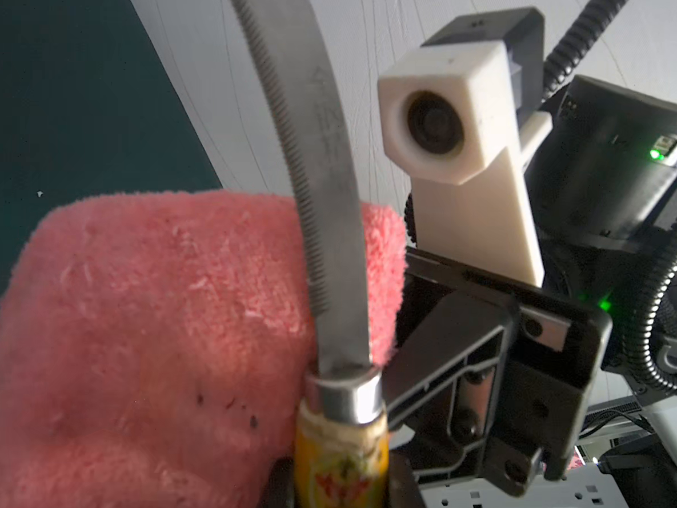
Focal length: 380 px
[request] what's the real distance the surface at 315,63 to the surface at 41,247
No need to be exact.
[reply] 64 mm
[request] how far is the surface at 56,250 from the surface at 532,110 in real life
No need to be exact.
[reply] 132 mm
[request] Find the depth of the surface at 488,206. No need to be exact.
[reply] 128 mm
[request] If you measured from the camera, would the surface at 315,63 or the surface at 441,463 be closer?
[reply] The surface at 315,63
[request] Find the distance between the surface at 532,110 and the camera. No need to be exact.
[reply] 122 mm
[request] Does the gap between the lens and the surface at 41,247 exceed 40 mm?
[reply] Yes
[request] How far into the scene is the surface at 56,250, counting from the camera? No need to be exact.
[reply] 75 mm
